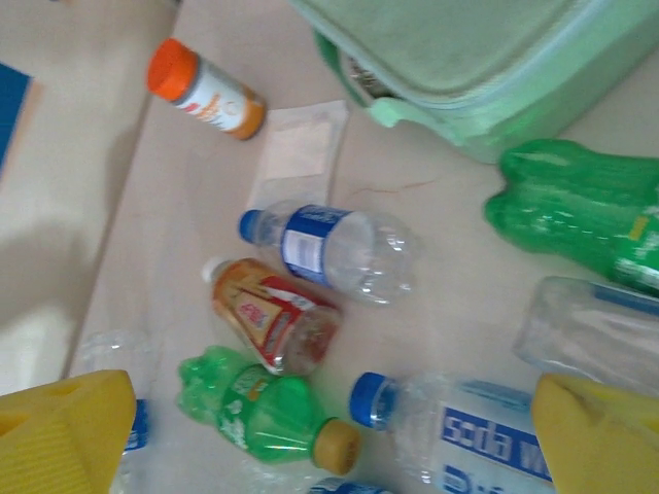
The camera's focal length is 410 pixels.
**With x increasing rightward, is the step dx from the image centre to the mint-green pouch positive?**
yes

**If a point cloud filter discards everything nearer than a cutoff distance, which of the orange-capped pill bottle near (201, 87) or the mint-green pouch could survive while the other is cut?**
the orange-capped pill bottle

**To pass between the orange-capped pill bottle near (201, 87) and the mint-green pouch without going around either, which side of the orange-capped pill bottle near (201, 87) should the fingers skim past, right or left?**
right

**Suppose you list the objects from nearest to farthest relative to the camera. Is the mint-green pouch listed later than the orange-capped pill bottle near (201, 87)?**
no

**Suppose the orange-capped pill bottle near (201, 87) moved straight down the image without any sideways drift. Would it end up in the right half of the frame?**
no

**Which way should the blue-capped soda bottle near (463, 432) slide to get closer to the centre of the photo, right or left?**
left

